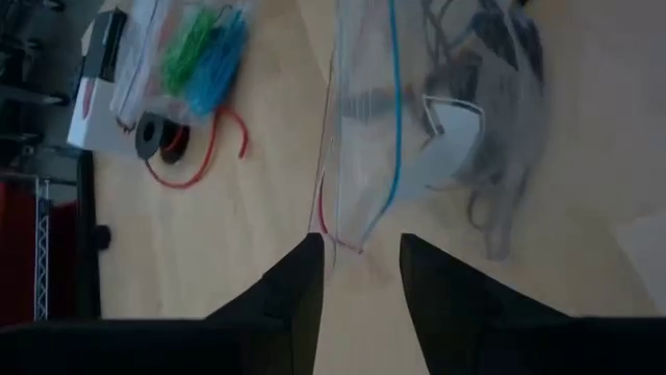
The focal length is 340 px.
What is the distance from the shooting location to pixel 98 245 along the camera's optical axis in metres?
0.51

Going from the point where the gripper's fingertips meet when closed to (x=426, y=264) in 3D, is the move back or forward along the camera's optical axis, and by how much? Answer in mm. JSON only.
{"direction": "back", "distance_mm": 26}

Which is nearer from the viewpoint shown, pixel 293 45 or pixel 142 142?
pixel 293 45

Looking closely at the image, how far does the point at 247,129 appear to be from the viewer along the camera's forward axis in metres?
0.35

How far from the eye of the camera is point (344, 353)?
0.26m

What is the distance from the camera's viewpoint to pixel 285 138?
32.1 cm

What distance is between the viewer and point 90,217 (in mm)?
544

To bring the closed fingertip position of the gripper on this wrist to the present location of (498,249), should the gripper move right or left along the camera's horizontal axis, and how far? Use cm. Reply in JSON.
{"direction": "right", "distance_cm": 9.0}

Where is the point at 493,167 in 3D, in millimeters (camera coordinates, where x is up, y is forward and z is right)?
(15, 213, 100)

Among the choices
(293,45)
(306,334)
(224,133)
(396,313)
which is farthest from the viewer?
(224,133)

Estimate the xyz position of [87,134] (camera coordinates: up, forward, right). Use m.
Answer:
(0.071, 0.428, -0.317)

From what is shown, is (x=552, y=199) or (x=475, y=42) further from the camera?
(x=475, y=42)

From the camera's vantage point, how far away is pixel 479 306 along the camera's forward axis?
0.205 ft

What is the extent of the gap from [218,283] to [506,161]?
293 millimetres

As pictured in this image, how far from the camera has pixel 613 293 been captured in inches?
6.79

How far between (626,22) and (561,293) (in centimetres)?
15.3

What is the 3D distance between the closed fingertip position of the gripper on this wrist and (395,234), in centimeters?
14.1

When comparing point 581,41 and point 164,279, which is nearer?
point 581,41

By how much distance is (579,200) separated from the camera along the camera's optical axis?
186 mm

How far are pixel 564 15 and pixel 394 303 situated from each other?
212 millimetres

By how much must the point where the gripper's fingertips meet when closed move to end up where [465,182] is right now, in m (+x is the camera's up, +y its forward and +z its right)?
(0.024, 0.112, 0.076)

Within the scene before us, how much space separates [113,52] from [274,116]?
10.28 inches

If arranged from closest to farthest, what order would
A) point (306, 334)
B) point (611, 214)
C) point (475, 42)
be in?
point (306, 334) < point (611, 214) < point (475, 42)

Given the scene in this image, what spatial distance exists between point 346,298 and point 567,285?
0.481ft

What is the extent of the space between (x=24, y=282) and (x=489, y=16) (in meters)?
1.41

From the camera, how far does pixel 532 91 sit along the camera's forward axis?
0.20 m

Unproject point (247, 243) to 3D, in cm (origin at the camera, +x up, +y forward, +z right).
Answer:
(-5.2, 33.4, -8.7)
